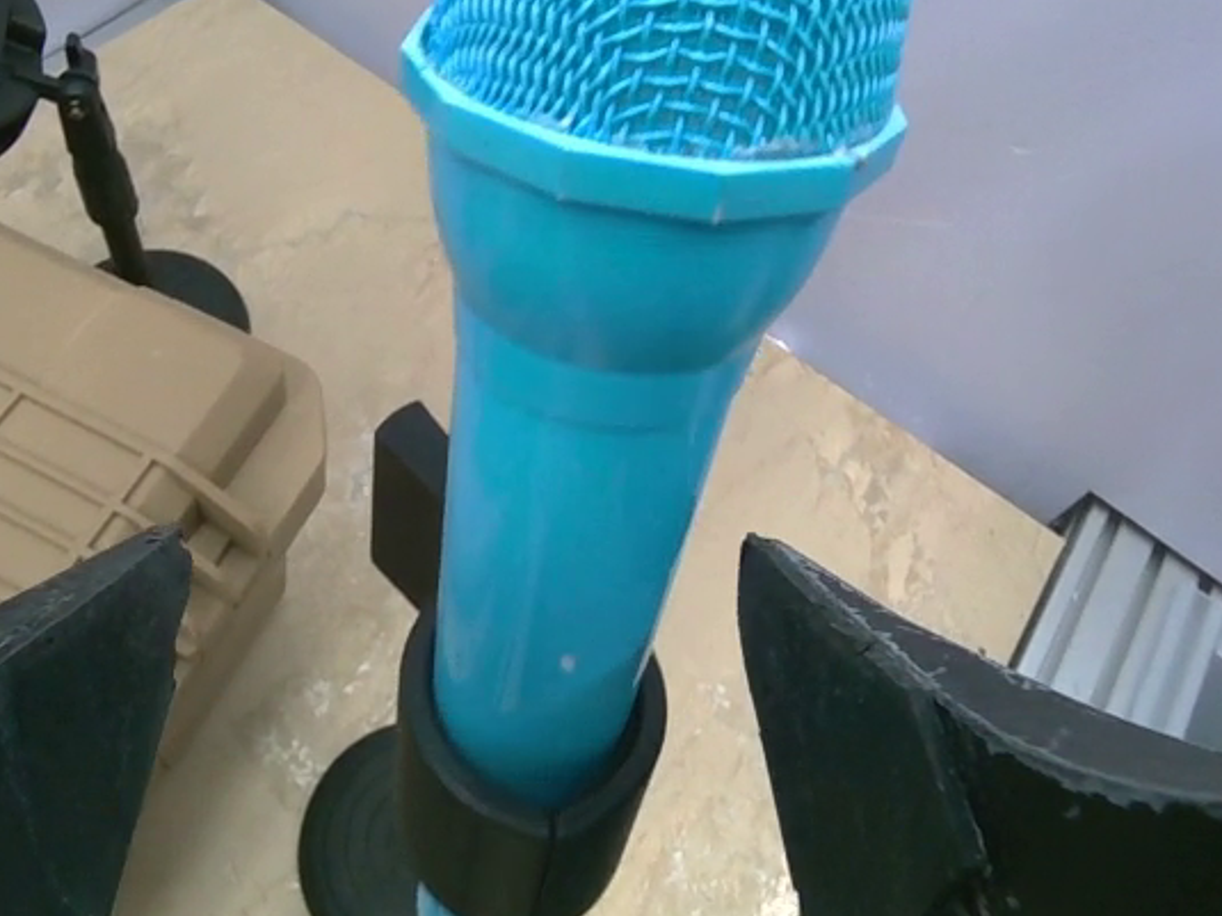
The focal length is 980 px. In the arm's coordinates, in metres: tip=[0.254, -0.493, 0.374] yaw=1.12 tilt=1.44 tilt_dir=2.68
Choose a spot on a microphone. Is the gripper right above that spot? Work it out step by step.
Microphone: pixel (654, 42)
Going straight down, the gripper lands at: (464, 555)
Gap right in the image ≈ 0.008 m
Gap up in the image ≈ 0.006 m
Image right, in the arm's axes = (cos(yaw), sin(yaw)) = (cos(1.12), sin(1.12)) = (0.436, 0.900)
Image up, in the arm's axes = (-sin(yaw), cos(yaw)) = (-0.900, 0.436)
Move = gap right · image right + gap up · image up = 0.008 · (0.436, 0.900) + 0.006 · (-0.900, 0.436) = (-0.002, 0.010) m
New position = tip + move = (0.254, -0.493) + (-0.002, 0.010) = (0.252, -0.483) m
Distance to move = √((-0.002)² + 0.010²) = 0.010 m
Lined up (within 0.02 m)? 0.010 < 0.02, so yes
